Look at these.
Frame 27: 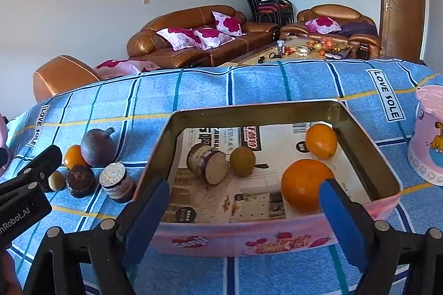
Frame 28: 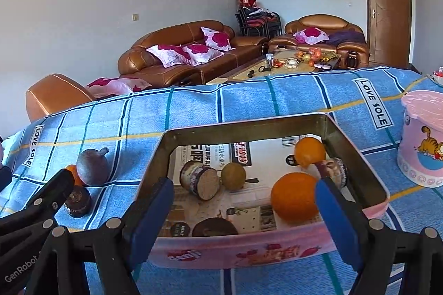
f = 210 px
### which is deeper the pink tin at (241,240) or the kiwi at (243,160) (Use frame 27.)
the kiwi

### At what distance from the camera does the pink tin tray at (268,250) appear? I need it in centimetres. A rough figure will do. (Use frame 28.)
13 centimeters

